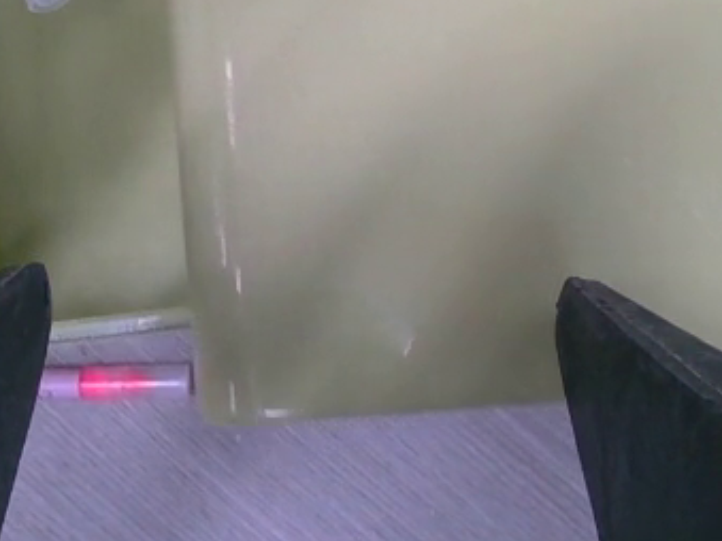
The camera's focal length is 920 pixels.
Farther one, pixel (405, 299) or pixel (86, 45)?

pixel (86, 45)

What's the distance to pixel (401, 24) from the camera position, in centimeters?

15.9

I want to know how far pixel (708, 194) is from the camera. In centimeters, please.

15.5

